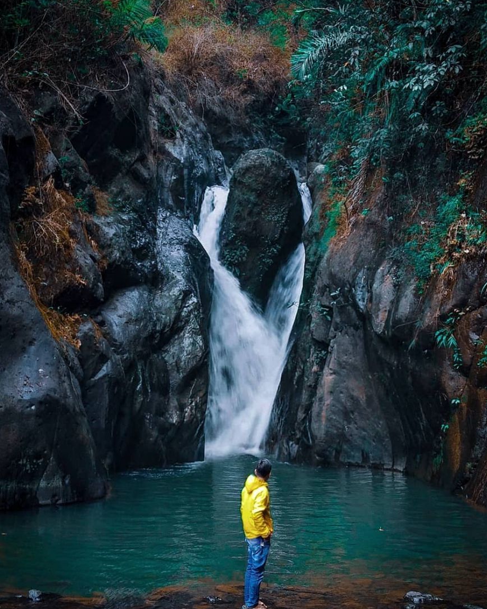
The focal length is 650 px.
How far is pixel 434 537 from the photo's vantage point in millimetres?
8095

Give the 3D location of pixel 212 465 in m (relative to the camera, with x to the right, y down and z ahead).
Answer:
(-0.74, 3.80, 15.35)

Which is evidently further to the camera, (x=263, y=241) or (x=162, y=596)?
(x=263, y=241)

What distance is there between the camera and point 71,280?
40.8 ft

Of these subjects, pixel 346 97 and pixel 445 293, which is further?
pixel 346 97

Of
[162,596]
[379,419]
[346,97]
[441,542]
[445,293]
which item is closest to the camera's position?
[162,596]

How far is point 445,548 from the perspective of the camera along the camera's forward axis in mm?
7546

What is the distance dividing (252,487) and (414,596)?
5.66 feet

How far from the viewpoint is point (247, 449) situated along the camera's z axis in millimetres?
18199

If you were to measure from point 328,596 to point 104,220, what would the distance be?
36.1 ft

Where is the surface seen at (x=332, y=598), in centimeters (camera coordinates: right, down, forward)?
(79, 261, 572)

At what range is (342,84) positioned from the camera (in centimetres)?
1650

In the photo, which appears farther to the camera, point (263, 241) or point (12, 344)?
point (263, 241)

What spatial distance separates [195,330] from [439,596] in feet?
37.2

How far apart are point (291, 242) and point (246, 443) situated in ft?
22.9

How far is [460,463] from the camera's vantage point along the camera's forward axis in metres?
10.8

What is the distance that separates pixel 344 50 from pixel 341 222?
401 cm

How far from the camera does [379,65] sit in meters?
13.5

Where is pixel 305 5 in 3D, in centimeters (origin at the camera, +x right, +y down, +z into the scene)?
(218, -1056, 2331)

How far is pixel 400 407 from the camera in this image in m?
13.4

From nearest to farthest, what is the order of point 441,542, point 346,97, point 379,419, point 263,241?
1. point 441,542
2. point 379,419
3. point 346,97
4. point 263,241

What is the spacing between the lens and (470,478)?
1036 centimetres

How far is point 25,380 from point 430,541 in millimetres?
5977
